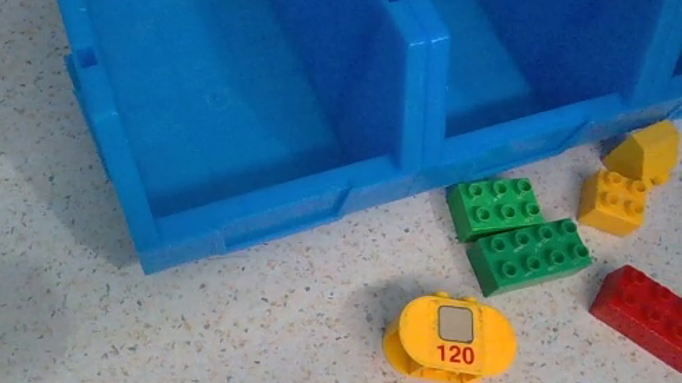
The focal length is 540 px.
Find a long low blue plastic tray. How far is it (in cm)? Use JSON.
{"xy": [275, 86], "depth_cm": 36.0}
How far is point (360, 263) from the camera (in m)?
0.32
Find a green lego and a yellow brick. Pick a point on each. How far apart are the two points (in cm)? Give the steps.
Green lego: at (491, 205), depth ≈ 32.5 cm
Yellow brick: at (613, 198), depth ≈ 33.3 cm
Difference in the image plane ≈ 8.0 cm
Depth difference = 33.3 − 32.5 = 0.8 cm
Total distance = √(difference in the image plane² + depth difference²) = √(8.0² + 0.8²) = 8.0 cm
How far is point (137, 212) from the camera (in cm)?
24.2
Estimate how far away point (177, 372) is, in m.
0.29
